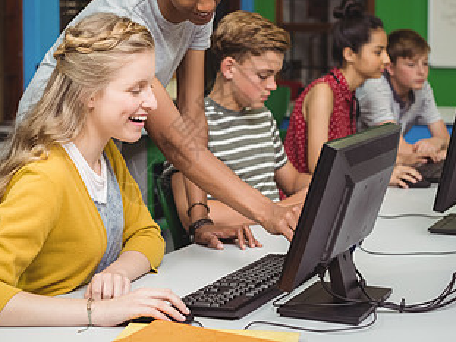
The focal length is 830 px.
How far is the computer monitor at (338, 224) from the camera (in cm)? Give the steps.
Opposite edges: (357, 133), (347, 325)
Physical size ≈ 31.8 cm
Apparent size = sqrt((357 - 347)^2 + (325 - 133)^2) = 192 px
Distance from the camera = focal length * physical size / apparent size = 830 * 31.8 / 192 = 137.5 cm
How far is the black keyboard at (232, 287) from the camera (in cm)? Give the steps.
Opposite edges: (186, 306), (285, 256)
Physical size ≈ 19.5 cm
Apparent size = sqrt((285 - 186)^2 + (306 - 256)^2) = 111 px
Distance from the camera = focal length * physical size / apparent size = 830 * 19.5 / 111 = 145.8 cm
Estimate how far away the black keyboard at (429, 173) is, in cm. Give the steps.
Opposite edges: (419, 170), (442, 170)
Physical size ≈ 7.9 cm
Apparent size = 442 - 419 = 23 px
Distance from the camera = focal length * physical size / apparent size = 830 * 7.9 / 23 = 285.1 cm
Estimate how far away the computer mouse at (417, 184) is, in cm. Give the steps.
Opposite edges: (407, 184), (431, 183)
Physical size ≈ 7.6 cm
Apparent size = sqrt((431 - 407)^2 + (184 - 183)^2) = 24 px
Distance from the camera = focal length * physical size / apparent size = 830 * 7.6 / 24 = 262.8 cm
